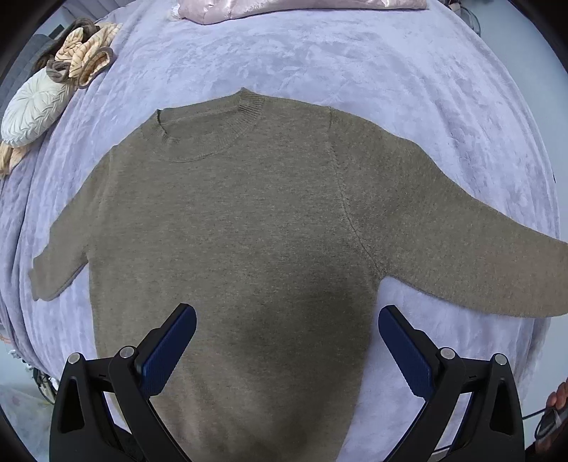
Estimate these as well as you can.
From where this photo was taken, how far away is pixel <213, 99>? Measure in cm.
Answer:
about 24.1 cm
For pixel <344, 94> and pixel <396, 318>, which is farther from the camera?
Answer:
pixel <344, 94>
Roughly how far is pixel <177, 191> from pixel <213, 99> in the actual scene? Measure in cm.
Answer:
about 13.7 cm
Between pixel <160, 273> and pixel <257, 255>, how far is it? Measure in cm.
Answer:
about 12.7 cm
